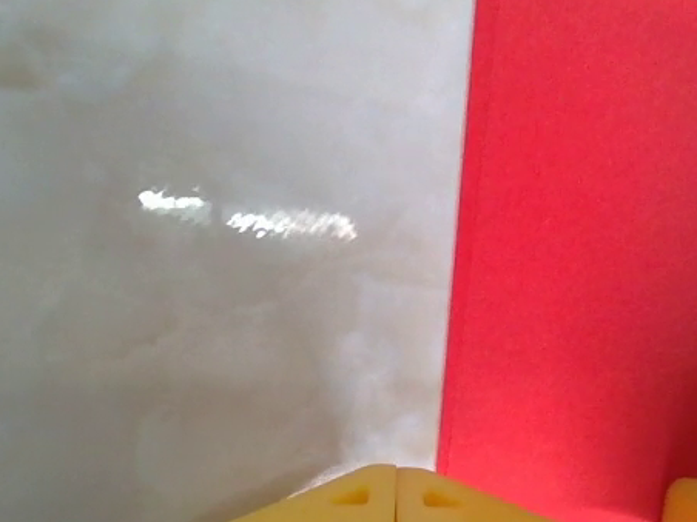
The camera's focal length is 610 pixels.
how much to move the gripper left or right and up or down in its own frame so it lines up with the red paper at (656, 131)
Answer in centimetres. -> right 4.8 centimetres / up 4.6 centimetres
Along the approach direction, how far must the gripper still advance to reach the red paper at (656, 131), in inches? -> 1.8 inches
